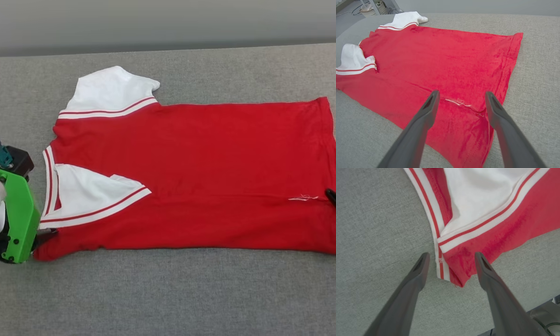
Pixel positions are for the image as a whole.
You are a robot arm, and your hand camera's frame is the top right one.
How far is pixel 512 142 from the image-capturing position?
58 millimetres

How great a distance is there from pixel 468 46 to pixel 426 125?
0.21 m

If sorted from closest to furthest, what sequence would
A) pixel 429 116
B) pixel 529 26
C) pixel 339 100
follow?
pixel 429 116 → pixel 529 26 → pixel 339 100

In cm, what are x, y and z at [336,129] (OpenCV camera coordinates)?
(-24.0, 9.9, 25.4)

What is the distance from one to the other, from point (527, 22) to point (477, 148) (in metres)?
0.30

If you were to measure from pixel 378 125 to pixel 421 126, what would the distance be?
189mm

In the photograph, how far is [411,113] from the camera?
0.20 m

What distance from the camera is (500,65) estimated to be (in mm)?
199

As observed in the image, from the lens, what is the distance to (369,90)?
0.26 metres

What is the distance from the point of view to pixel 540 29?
9.12 inches

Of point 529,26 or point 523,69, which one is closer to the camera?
point 523,69

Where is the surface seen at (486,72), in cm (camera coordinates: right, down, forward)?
(6.9, -2.0, 20.0)

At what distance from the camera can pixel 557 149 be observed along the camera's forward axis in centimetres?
12.6

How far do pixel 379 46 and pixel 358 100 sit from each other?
0.17 metres

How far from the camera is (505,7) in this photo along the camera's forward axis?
44.4 cm

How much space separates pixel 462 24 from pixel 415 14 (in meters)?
0.17

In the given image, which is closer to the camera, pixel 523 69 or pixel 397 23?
pixel 523 69

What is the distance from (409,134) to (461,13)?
378 mm

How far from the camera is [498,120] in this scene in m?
0.07

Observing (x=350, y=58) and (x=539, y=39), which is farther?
(x=350, y=58)

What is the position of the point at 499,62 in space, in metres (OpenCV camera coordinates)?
(0.095, -0.040, 0.203)

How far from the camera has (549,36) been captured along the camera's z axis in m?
0.21

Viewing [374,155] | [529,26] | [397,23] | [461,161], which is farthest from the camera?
[397,23]
